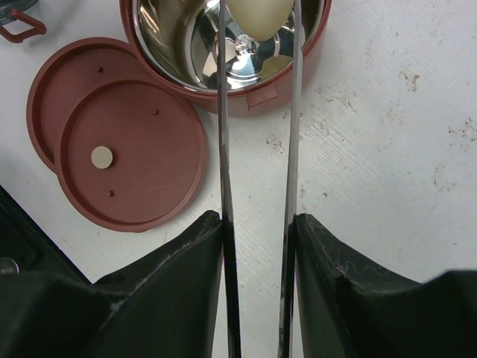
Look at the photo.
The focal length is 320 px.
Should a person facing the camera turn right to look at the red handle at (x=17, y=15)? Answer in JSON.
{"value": "yes"}
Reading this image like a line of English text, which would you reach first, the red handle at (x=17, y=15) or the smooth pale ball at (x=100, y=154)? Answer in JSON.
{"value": "the red handle"}
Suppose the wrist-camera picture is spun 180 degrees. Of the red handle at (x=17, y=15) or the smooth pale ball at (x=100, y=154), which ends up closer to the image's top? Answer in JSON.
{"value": "the smooth pale ball"}
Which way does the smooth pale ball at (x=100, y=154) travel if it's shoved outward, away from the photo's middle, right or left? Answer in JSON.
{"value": "left"}
